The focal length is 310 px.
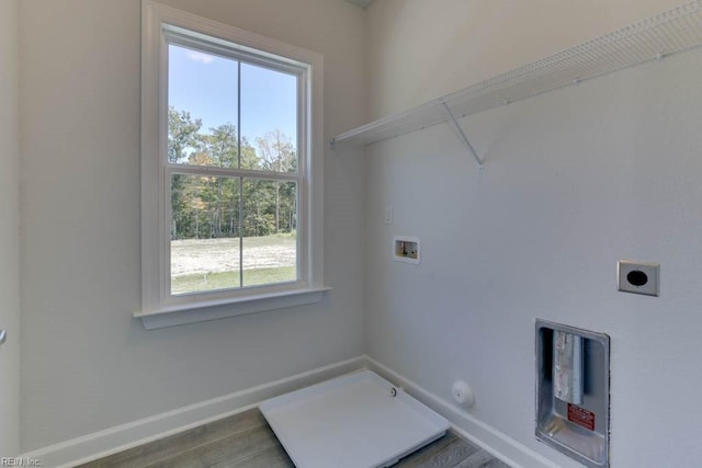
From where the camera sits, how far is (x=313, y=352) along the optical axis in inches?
85.1

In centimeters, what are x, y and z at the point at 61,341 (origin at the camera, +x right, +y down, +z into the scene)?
(-133, 50, 144)

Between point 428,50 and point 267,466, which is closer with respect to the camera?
point 267,466

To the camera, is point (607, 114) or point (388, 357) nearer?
point (607, 114)

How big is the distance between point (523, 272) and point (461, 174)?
59 cm

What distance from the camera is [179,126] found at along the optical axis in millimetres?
1739

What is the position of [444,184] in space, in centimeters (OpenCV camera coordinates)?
(53, -28, 178)

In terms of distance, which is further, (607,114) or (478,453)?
(478,453)

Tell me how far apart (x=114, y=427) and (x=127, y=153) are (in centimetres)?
137

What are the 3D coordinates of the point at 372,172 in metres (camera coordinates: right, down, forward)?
(0.16, -0.45, 2.30)

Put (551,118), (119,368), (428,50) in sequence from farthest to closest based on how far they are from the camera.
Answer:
(428,50), (119,368), (551,118)

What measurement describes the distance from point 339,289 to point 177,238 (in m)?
1.10

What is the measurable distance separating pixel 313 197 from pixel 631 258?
1.64 m

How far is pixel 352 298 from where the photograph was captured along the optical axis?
7.68 feet

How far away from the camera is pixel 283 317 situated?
2.04 meters

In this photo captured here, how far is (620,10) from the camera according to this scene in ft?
3.67

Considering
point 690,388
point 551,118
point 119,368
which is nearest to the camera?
point 690,388

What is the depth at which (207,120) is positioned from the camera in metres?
1.81

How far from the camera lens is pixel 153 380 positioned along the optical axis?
1.65 m

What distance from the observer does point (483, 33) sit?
156 centimetres

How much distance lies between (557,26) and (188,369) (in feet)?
7.97

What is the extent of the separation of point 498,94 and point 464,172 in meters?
0.40

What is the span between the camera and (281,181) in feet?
6.77
